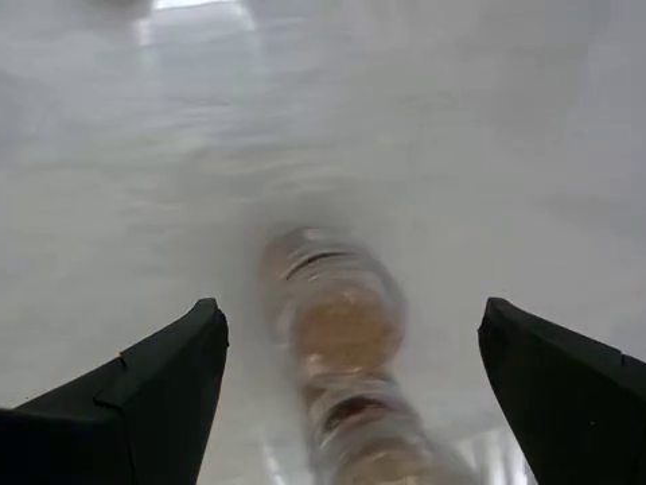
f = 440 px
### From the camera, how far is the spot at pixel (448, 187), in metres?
0.175 m.

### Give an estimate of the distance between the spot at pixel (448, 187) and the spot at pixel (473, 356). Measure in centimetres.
7.9 cm.

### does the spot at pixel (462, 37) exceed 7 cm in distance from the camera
Yes.

